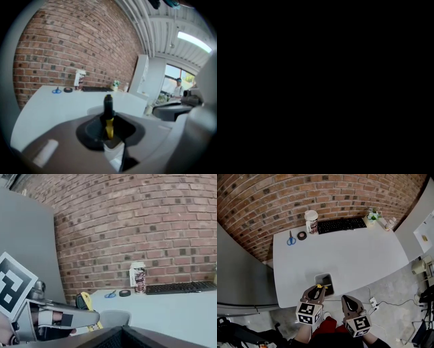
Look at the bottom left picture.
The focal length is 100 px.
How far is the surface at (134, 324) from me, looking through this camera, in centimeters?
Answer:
Roughly 29.6 cm.
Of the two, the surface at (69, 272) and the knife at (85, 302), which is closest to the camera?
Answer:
The knife at (85, 302).
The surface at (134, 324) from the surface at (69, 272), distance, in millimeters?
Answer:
Roughly 734 mm.
